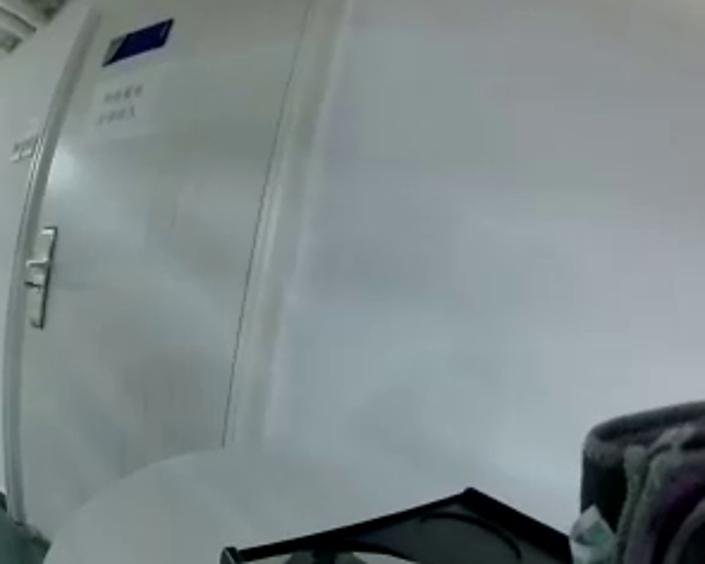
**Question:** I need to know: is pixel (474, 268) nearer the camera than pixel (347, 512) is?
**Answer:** no

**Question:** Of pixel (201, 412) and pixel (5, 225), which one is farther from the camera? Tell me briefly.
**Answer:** As for pixel (5, 225) and pixel (201, 412), the farther away is pixel (5, 225).

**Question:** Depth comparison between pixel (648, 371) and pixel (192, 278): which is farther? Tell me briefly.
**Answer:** Of pixel (648, 371) and pixel (192, 278), the one farther from the camera is pixel (192, 278).

